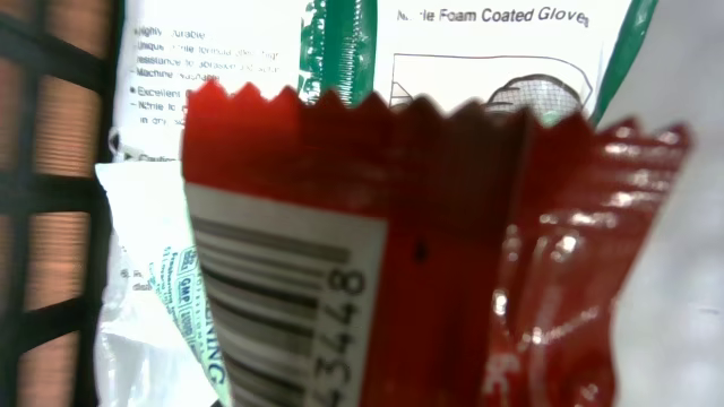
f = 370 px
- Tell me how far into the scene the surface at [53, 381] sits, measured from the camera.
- About 10.1 cm
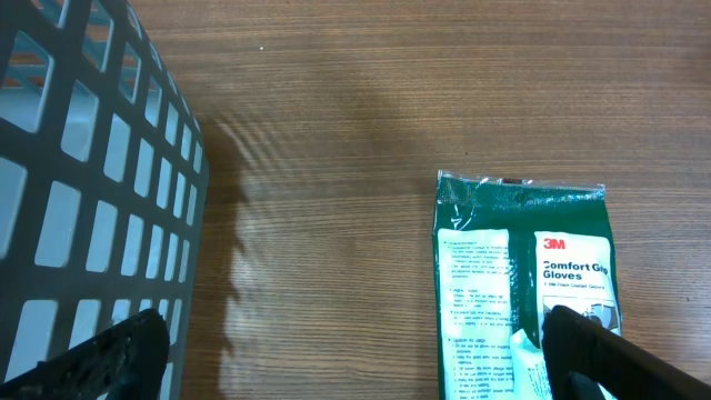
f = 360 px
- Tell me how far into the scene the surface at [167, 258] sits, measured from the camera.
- About 20.0 cm
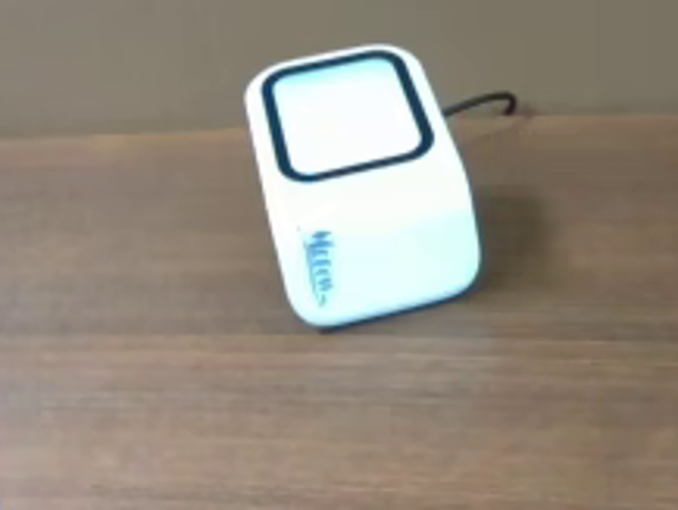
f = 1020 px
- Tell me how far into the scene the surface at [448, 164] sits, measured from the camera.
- About 45.0 cm
